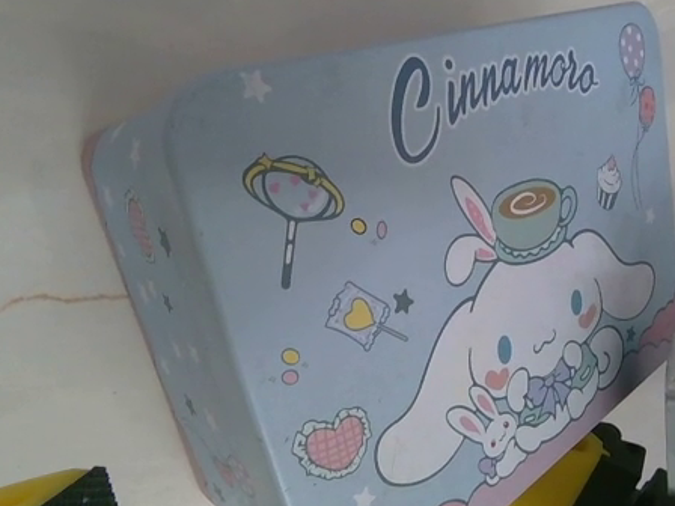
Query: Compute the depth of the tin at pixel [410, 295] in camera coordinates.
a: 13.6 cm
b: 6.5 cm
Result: a
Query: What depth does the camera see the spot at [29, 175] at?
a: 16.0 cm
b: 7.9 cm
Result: a
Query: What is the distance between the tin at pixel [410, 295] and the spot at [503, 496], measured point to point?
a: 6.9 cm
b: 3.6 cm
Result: a
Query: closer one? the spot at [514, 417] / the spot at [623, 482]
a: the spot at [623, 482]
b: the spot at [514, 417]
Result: b
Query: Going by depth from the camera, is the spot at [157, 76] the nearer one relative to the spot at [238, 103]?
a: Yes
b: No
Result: b
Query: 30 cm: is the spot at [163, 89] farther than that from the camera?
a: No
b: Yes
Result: a
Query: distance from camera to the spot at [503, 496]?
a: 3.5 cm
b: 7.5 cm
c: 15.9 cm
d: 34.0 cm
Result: c
